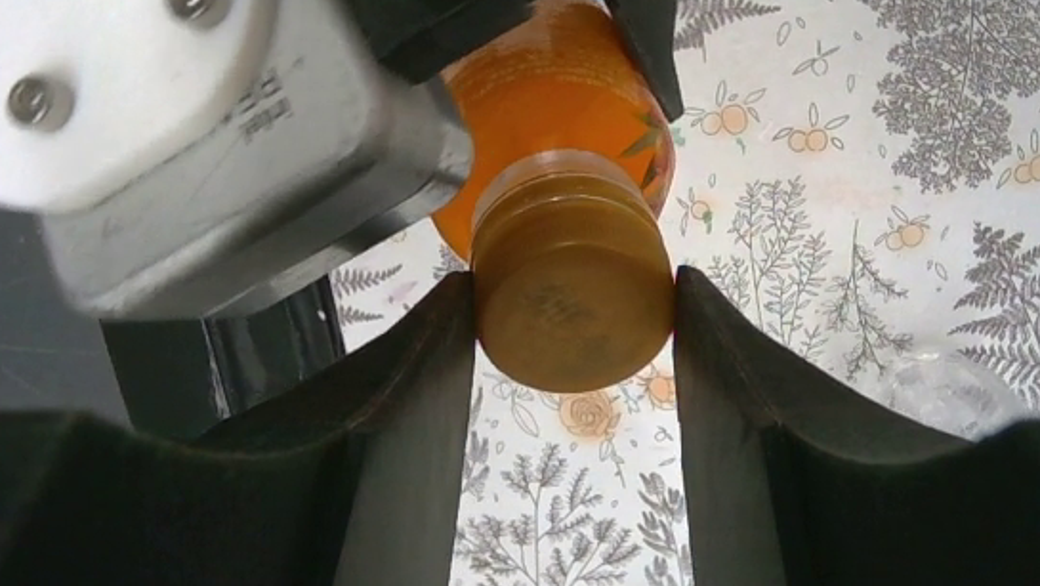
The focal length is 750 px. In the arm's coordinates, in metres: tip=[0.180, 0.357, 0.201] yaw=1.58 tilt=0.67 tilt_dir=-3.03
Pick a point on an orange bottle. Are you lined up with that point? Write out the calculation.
Orange bottle: at (558, 205)
Where the gripper would land if it went straight down: (575, 286)
Gap right in the image: about -0.003 m
Gap up in the image: about 0.018 m
Image right, in the arm's axes = (cos(yaw), sin(yaw)) = (cos(1.58), sin(1.58)) = (-0.009, 1.000)
Image up, in the arm's axes = (-sin(yaw), cos(yaw)) = (-1.000, -0.009)
Move = gap right * image right + gap up * image up = -0.003 * (-0.009, 1.000) + 0.018 * (-1.000, -0.009) = (-0.018, -0.003) m
Goal = tip + move = (0.180, 0.357) + (-0.018, -0.003) = (0.162, 0.354) m
Distance to move = sqrt((-0.018)^2 + (-0.003)^2) = 0.018 m
Lined up (within 0.02 m)? 0.018 < 0.02, so yes
